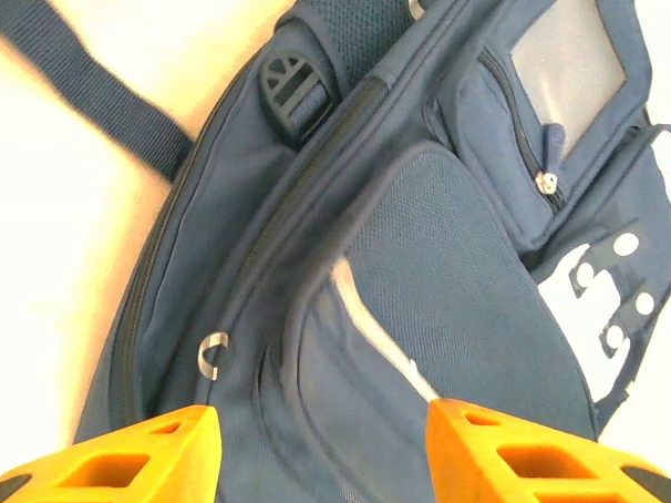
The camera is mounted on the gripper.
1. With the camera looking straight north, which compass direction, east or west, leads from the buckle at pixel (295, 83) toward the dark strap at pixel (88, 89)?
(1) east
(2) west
2
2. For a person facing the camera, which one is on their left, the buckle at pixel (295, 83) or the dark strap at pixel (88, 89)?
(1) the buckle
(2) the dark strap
1
